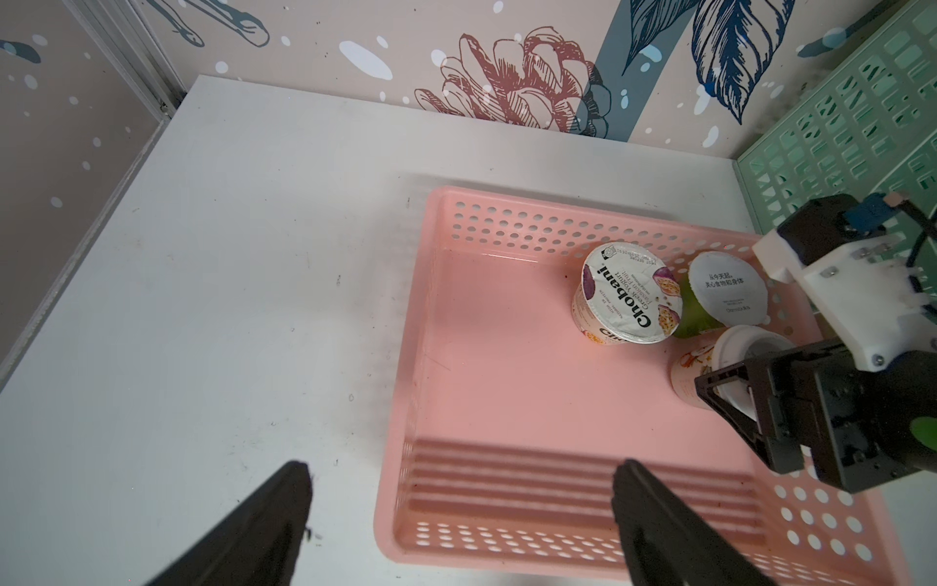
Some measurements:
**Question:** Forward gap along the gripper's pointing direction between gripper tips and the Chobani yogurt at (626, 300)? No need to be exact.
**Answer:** 20 centimetres along the approach axis.

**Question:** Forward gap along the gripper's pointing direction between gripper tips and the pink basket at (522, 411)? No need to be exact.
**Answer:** 16 centimetres along the approach axis.

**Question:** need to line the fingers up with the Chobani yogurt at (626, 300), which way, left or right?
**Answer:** Right, as far as I can tell.

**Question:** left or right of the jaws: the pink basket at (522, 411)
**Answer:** right

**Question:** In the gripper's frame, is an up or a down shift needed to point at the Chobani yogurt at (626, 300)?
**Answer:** It's down in the gripper's frame.

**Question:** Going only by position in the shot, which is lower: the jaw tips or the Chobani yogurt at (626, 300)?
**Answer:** The jaw tips are lower in the shot.

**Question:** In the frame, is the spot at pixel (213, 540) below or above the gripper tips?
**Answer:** The spot at pixel (213, 540) appears below the gripper tips in the frame.

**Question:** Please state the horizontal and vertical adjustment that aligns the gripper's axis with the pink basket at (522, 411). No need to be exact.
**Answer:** It's 5 centimetres to the right and 14 centimetres down.

